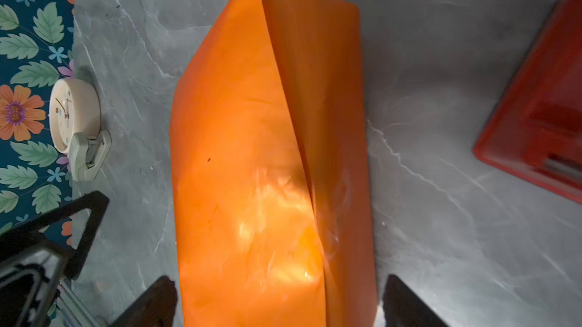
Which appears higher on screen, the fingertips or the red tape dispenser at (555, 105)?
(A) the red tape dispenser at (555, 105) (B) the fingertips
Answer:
(A)
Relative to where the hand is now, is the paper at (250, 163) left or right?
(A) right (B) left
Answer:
(B)
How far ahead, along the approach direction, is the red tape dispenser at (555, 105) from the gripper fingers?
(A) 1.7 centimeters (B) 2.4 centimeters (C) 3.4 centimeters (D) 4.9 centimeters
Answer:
(C)
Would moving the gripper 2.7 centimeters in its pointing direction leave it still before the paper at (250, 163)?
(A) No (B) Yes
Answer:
(B)
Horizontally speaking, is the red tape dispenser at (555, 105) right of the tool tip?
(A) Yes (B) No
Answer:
(A)
